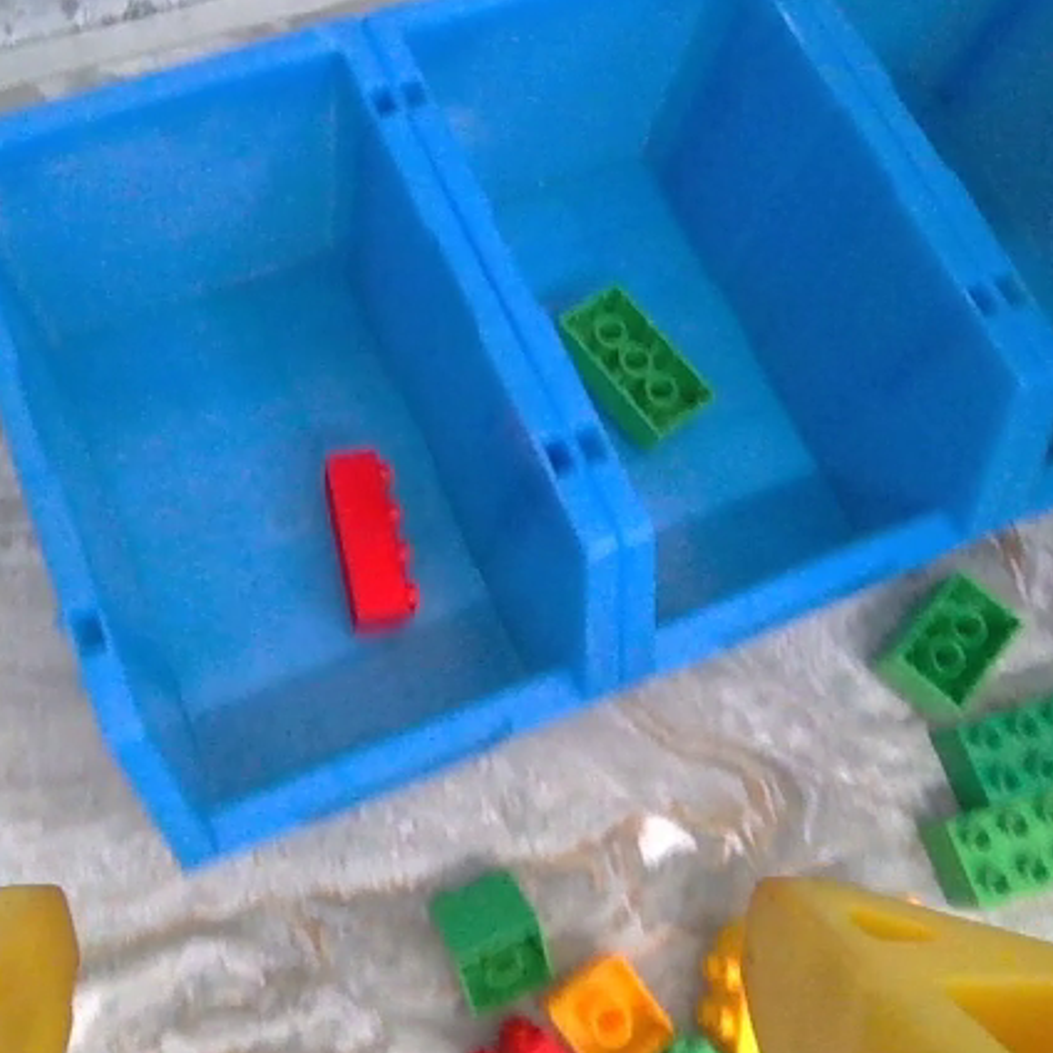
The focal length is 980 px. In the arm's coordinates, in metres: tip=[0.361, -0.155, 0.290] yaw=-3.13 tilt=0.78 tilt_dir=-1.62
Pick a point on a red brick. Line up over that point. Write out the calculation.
Red brick: pixel (371, 540)
Where the gripper would land: (357, 914)
Gap right in the picture ≈ 0.002 m
Gap up in the picture ≈ 0.129 m
Picture right, in the arm's axes = (cos(yaw), sin(yaw)) = (cos(-3.13), sin(-3.13)) = (-1.000, -0.012)
Picture up, in the arm's axes = (-sin(yaw), cos(yaw)) = (0.012, -1.000)
Move = gap right · picture right + gap up · picture up = 0.002 · (-1.000, -0.012) + 0.129 · (0.012, -1.000) = (0.000, -0.129) m
Target = tip + move = (0.361, -0.155) + (0.000, -0.129) = (0.361, -0.284) m
Distance to move = √(0.000² + (-0.129)²) = 0.129 m
Already lined up (within 0.02 m)? 0.129 ≥ 0.02, so no
